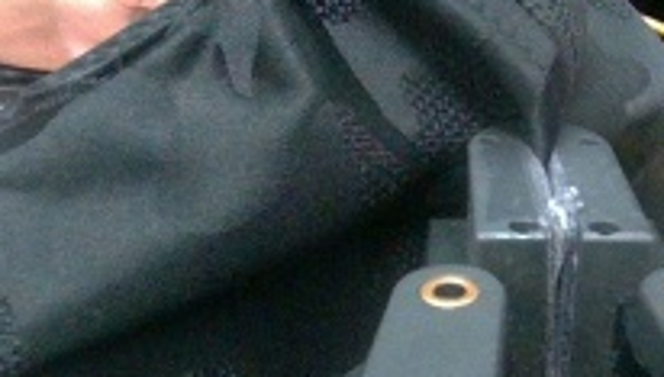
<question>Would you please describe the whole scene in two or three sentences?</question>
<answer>A gripper at the lower right appears to be pinching a large piece of dark material that fills much of the view. The material hangs in folds, and a small skin-toned or orange-pink area shows at the top left. The image is rather blurry and grainy.</answer>
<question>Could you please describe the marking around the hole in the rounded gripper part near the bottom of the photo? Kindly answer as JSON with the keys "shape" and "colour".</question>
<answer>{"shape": "ring", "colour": "gold"}</answer>
<question>What is the depth value of the surface at (262, 127) (m)? Leave out the unit.</question>
<answer>0.109</answer>
<question>Would you say the surface at (456, 375) or the cloth at (504, 40) is farther from the camera?</question>
<answer>cloth at (504, 40)</answer>
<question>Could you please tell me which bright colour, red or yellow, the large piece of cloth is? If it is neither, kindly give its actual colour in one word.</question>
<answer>Black</answer>
<question>Is the surface at (617, 14) at less than 0.07 metres from the camera? Return a boolean.</question>
<answer>false</answer>
<question>I want to know how far the cloth at (504, 40) is from the surface at (456, 375). In m, please. Leave out the unit.</question>
<answer>0.065</answer>
